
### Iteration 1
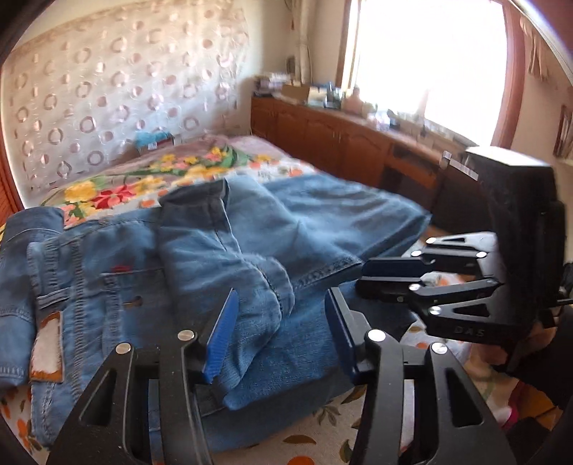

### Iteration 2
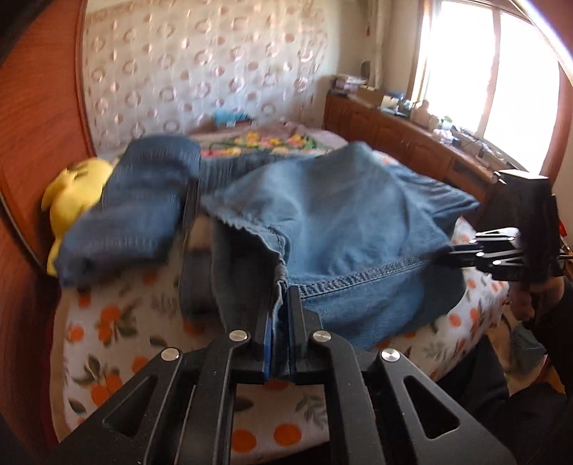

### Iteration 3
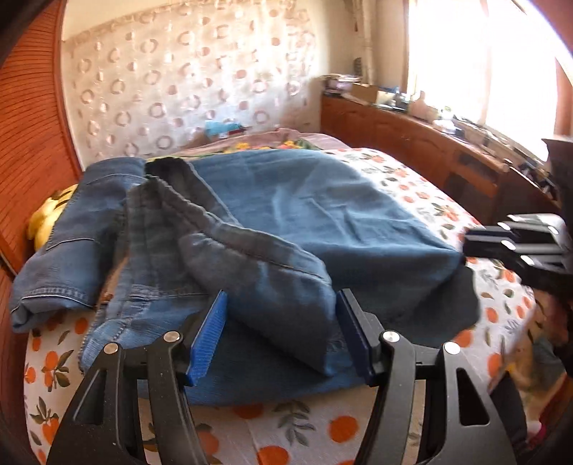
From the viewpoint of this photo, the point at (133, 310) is 12 cm away.
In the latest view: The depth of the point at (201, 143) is 180 cm.
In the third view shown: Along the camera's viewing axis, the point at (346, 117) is 172 cm out.
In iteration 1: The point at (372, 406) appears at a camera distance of 4 cm.
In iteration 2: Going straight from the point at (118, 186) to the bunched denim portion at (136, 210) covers 10 cm.
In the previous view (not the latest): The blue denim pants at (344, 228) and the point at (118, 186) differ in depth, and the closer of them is the blue denim pants at (344, 228).
